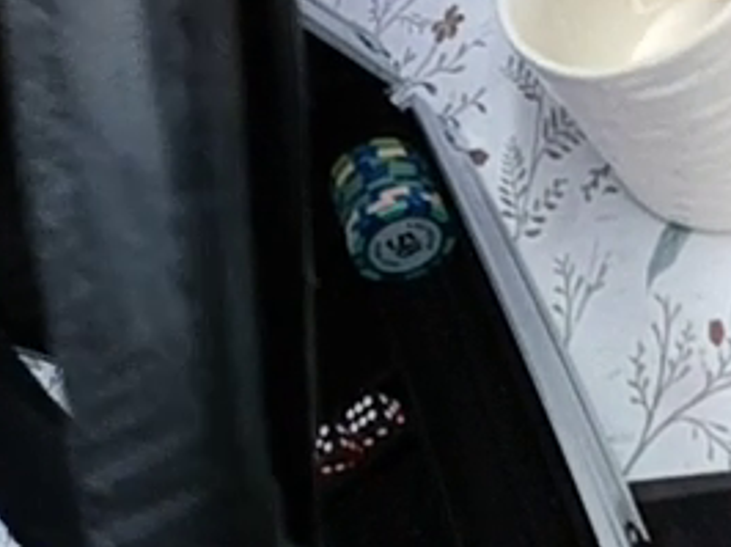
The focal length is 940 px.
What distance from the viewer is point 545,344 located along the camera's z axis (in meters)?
0.287

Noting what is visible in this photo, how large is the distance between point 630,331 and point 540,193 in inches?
2.76

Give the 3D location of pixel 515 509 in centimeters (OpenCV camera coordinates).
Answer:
(4.7, 7.3, 28.2)

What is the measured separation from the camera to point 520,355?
278 millimetres

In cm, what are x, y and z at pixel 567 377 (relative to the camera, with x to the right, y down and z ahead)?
(6.2, 3.1, 28.2)

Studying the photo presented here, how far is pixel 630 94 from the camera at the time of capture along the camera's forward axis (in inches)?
9.05

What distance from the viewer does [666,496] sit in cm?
26.2

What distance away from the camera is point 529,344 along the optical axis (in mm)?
279

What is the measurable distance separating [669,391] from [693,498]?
1.40 inches

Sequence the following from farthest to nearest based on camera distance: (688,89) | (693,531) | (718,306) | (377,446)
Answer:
1. (377,446)
2. (718,306)
3. (693,531)
4. (688,89)

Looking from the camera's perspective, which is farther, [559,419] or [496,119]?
[496,119]

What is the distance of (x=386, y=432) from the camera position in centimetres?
32.2

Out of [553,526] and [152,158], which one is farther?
[553,526]

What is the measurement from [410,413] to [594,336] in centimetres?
6.8

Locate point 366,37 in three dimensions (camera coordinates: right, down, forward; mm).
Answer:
(1, -111, 432)

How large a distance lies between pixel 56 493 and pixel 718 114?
0.640 feet

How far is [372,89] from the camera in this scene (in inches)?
14.06

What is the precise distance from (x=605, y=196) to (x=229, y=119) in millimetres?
284

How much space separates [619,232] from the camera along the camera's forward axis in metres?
0.309

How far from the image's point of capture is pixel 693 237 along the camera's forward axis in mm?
289

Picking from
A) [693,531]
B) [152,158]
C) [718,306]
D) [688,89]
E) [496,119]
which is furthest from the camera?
[496,119]

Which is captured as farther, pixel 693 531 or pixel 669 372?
pixel 669 372

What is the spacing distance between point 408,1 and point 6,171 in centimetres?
37.2
